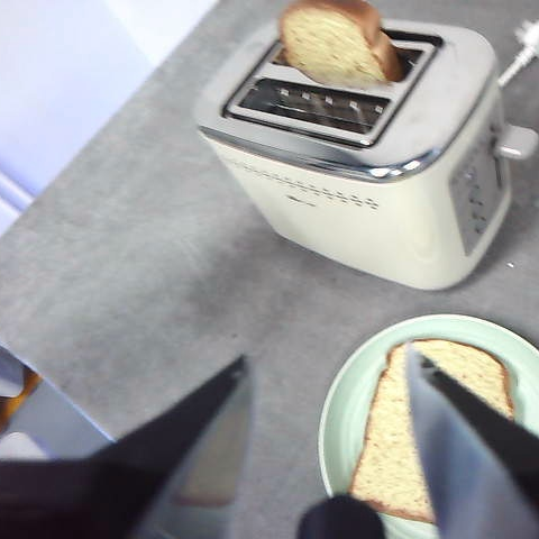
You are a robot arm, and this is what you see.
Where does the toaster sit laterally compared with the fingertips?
right by 3.6 cm
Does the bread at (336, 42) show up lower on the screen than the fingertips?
no
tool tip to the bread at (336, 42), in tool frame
right by 0.3 cm, up by 9.4 cm, forward by 33.2 cm
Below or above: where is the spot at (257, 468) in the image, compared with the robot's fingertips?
below
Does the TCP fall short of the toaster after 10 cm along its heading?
yes
